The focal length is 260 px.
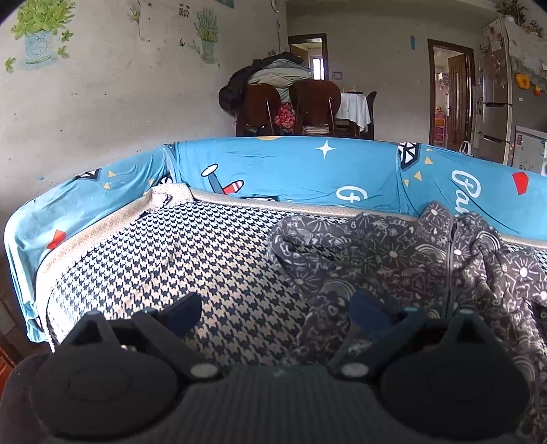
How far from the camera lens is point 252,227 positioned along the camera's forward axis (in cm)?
57.2

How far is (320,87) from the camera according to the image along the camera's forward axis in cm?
151.0

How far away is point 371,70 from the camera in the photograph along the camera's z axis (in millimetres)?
3297

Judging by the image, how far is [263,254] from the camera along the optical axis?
480 millimetres

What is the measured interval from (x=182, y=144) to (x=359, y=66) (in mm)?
3909

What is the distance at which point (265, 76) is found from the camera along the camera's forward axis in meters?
1.496

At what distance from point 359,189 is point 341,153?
0.328 ft

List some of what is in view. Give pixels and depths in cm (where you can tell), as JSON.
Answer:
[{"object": "fridge", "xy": [496, 102]}, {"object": "blue cartoon-print cover", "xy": [291, 171], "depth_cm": 65.0}, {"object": "houndstooth sofa seat", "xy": [171, 260], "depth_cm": 46.2}]

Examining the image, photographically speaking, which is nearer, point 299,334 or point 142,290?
point 299,334

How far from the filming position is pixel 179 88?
4.177ft

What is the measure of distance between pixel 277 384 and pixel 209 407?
18mm

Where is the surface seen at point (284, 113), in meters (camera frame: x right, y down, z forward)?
(0.036, -0.897, 1.726)

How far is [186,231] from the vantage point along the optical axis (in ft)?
1.855

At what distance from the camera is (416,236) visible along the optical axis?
1.429ft

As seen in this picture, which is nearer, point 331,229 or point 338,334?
point 338,334

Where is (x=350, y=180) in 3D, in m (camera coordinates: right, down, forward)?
(0.173, -0.134, 0.595)

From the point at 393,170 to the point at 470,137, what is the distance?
3092 mm

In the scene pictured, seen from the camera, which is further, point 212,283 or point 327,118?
point 327,118
